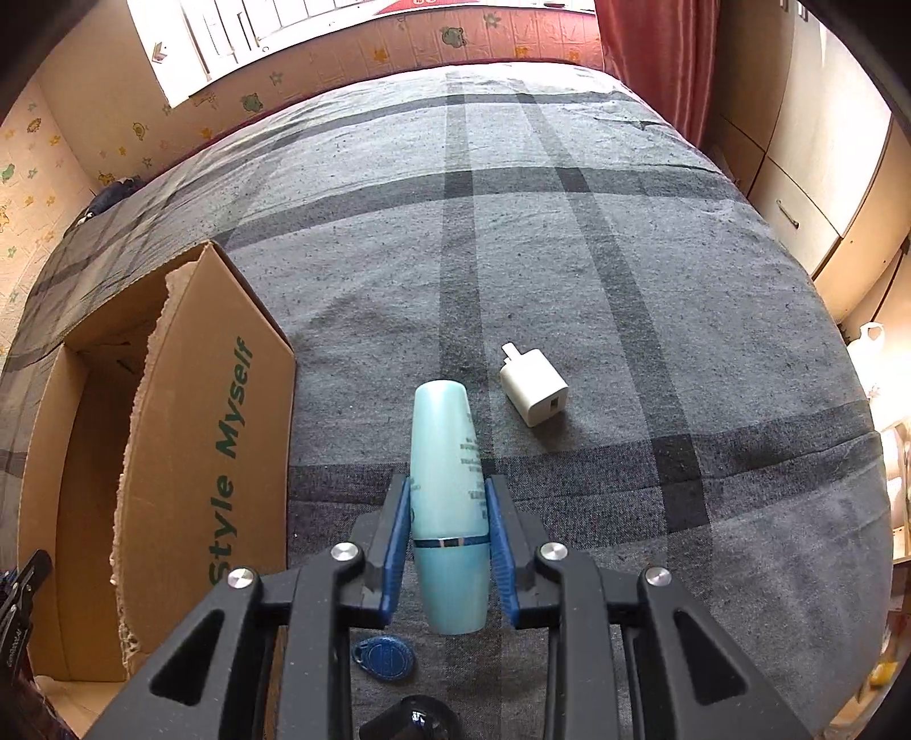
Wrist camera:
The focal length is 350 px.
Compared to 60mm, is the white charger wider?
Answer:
no
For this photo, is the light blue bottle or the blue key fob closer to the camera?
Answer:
the light blue bottle
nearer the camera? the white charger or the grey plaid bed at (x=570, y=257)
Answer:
the white charger
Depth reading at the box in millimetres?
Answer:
approx. 133mm
